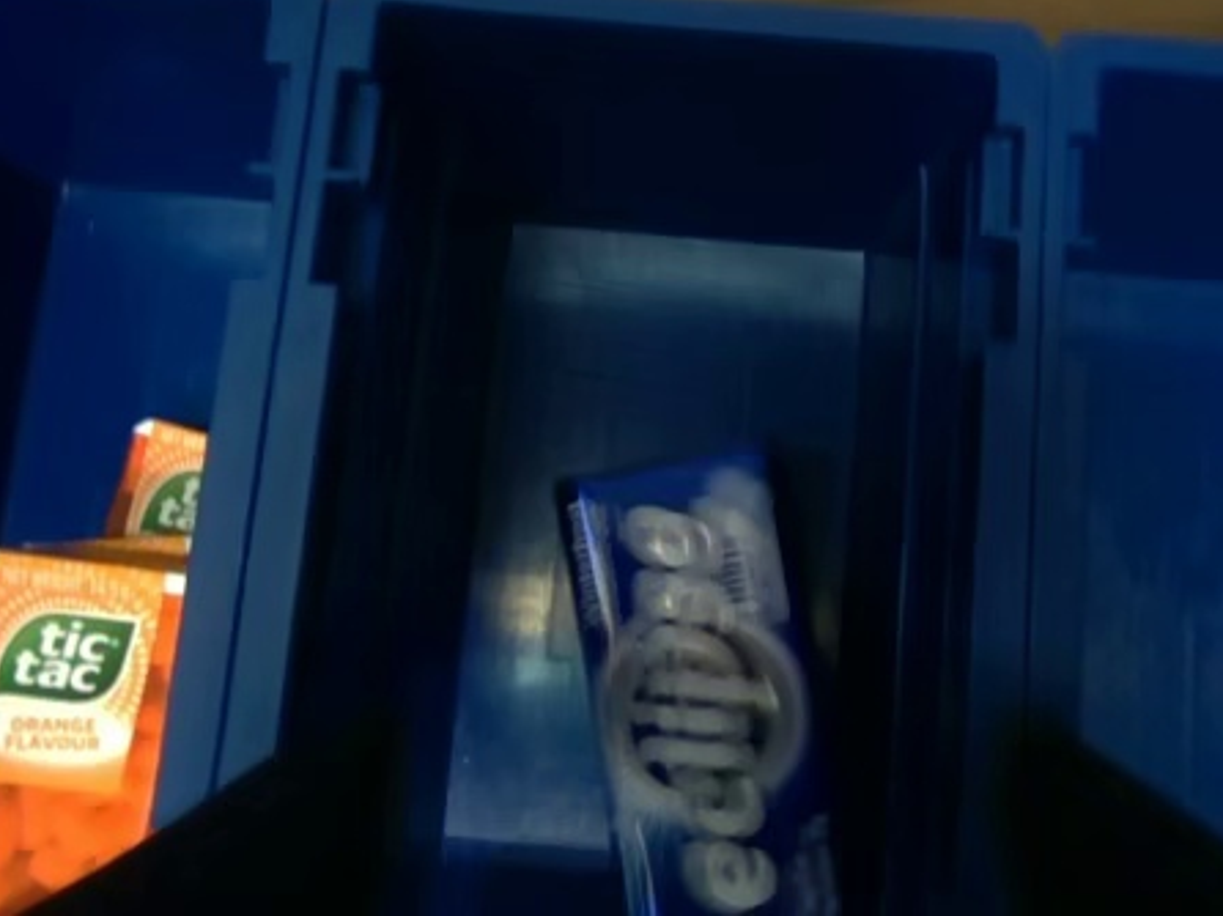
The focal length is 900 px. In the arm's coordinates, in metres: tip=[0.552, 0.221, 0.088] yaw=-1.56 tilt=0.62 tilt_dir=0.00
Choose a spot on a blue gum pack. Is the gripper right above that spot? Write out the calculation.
Blue gum pack: at (706, 684)
Going straight down, the gripper lands at: (706, 654)
Error right in the picture ≈ 0.000 m
Error up in the picture ≈ -0.005 m
Picture right, in the arm's axes = (cos(yaw), sin(yaw)) = (cos(-1.56), sin(-1.56)) = (0.011, -1.000)
Picture up, in the arm's axes = (-sin(yaw), cos(yaw)) = (1.000, 0.011)
Move = error right × picture right + error up × picture up = 0.000 × (0.011, -1.000) + (-0.005) × (1.000, 0.011) = (-0.005, 0.000) m
Goal = tip + move = (0.552, 0.221) + (-0.005, 0.000) = (0.547, 0.221) m
Distance to move = √((-0.005)² + 0.000²) = 0.005 m
Lined up (within 0.02 m)? 0.005 < 0.02, so yes
